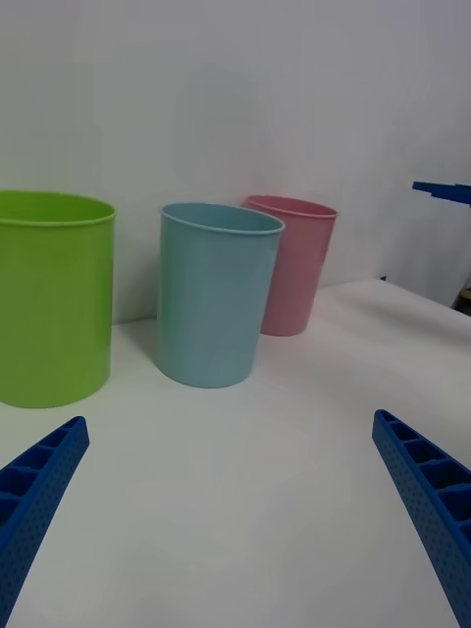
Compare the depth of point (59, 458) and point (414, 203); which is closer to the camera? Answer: point (59, 458)
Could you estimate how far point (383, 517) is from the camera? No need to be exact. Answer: around 363mm
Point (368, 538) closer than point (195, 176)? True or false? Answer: true
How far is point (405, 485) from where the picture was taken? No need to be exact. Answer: around 121mm
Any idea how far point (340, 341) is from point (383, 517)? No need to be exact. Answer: around 354mm
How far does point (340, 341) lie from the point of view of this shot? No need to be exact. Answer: around 682mm
